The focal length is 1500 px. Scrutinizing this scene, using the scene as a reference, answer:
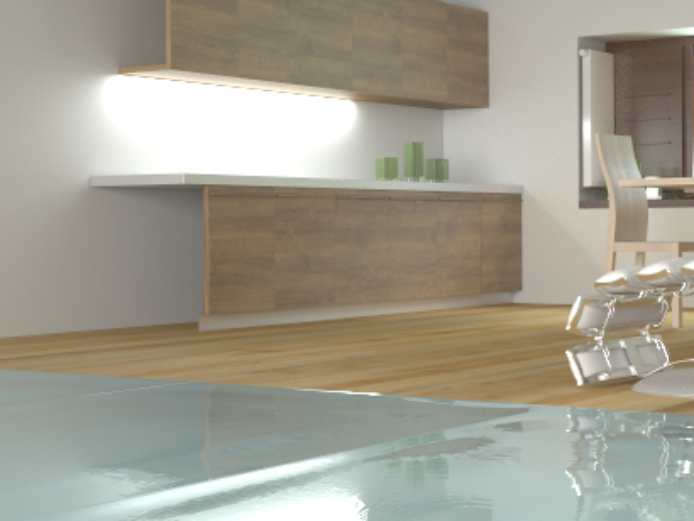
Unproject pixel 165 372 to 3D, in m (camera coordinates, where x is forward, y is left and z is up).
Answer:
(5.56, 0.66, -0.41)

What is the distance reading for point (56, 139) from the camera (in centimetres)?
776

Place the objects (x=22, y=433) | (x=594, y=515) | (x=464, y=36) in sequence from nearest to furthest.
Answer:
(x=594, y=515)
(x=22, y=433)
(x=464, y=36)

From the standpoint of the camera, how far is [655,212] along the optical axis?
9.54 m

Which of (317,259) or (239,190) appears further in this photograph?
(317,259)

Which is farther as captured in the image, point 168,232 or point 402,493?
point 168,232

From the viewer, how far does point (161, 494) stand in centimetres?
303

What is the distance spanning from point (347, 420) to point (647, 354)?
4.51 feet

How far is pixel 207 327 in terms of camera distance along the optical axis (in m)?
7.81

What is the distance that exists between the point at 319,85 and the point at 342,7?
537 millimetres

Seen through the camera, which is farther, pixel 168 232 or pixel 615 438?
pixel 168 232

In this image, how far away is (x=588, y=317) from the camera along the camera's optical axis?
4793 millimetres

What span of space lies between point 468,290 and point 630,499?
6.79 meters

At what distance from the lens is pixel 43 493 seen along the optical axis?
121 inches

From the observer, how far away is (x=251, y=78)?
27.4 ft

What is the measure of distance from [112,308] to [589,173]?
3451 mm

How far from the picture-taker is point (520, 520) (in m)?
2.68

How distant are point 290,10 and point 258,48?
0.37 metres

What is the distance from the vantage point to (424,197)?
923cm

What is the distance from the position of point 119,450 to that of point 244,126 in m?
5.39

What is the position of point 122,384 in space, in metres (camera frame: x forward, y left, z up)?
(5.16, 0.75, -0.42)

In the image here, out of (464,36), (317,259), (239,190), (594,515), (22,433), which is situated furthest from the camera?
(464,36)

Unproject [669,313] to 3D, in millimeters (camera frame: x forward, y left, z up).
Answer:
(8758, -1907, -317)
